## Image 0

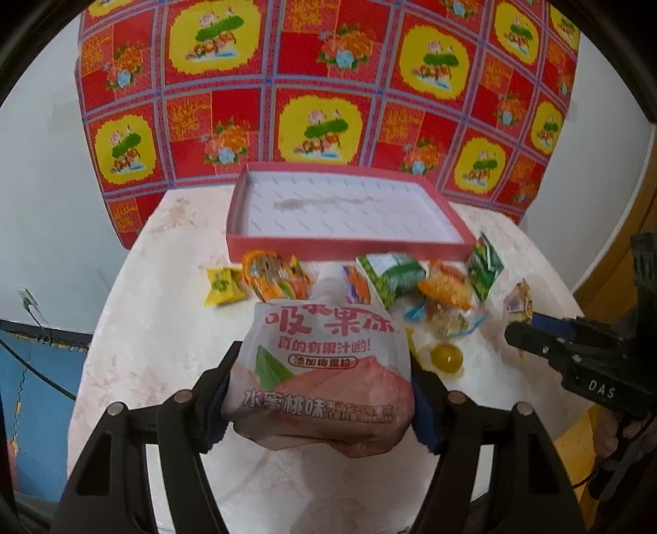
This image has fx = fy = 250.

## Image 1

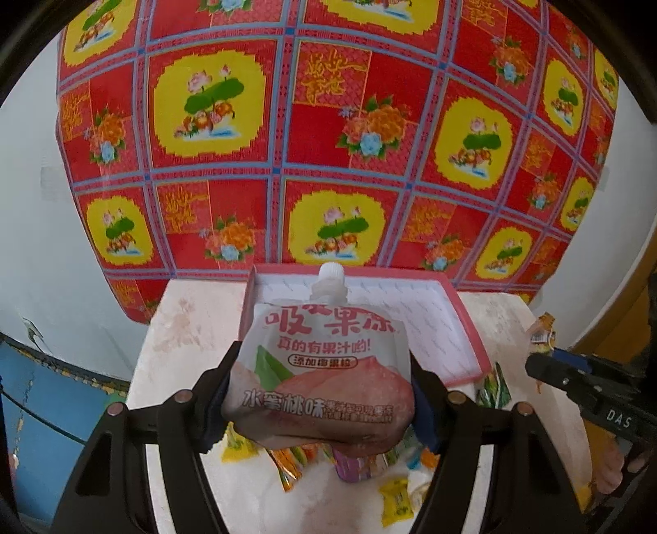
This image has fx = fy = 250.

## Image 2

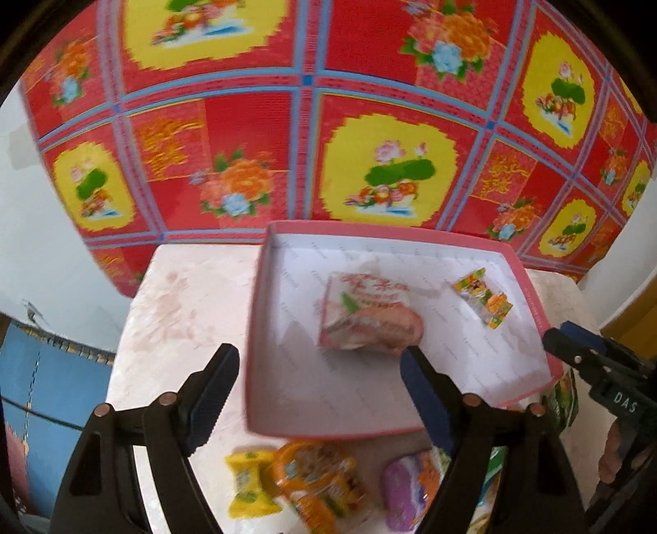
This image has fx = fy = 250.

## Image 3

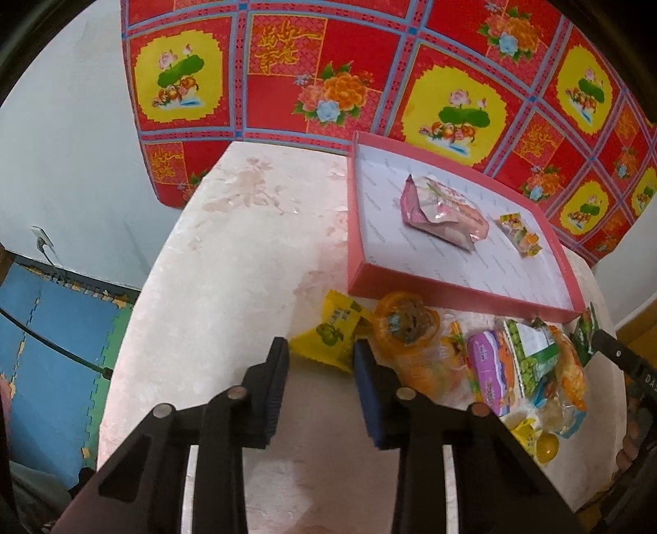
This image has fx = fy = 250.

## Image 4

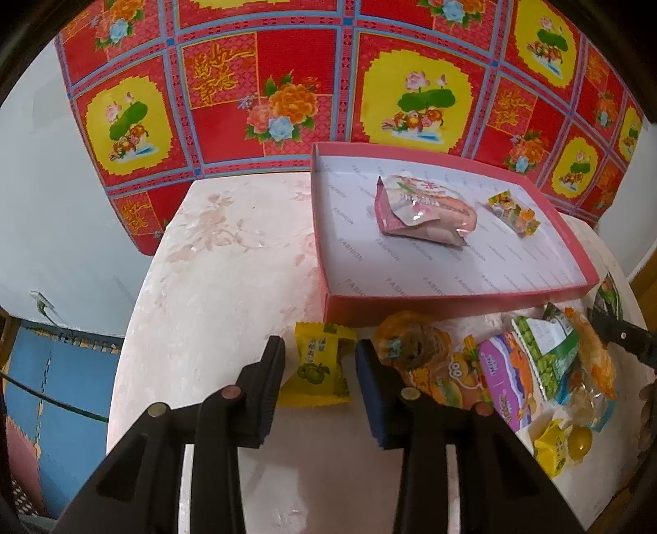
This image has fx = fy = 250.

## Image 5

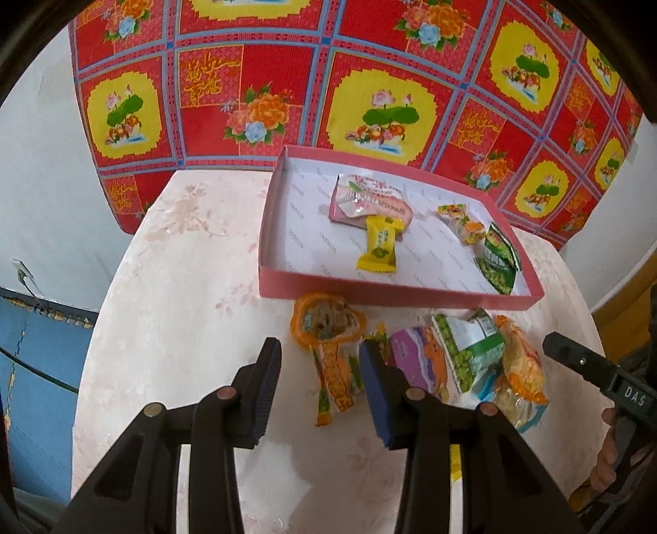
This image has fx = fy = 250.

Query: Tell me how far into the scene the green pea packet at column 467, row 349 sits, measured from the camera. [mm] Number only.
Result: 140
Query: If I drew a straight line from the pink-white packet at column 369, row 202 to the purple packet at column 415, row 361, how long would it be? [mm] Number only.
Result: 130
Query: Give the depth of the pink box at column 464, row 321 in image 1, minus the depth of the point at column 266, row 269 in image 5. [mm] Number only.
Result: 154
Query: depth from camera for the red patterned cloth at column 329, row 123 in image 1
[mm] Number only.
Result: 210
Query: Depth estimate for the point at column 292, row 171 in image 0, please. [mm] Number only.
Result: 341
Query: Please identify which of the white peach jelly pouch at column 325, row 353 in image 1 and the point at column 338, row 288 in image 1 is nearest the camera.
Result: white peach jelly pouch at column 325, row 353 in image 1
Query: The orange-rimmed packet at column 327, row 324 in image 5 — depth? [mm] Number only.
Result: 150
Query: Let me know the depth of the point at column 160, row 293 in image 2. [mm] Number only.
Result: 196
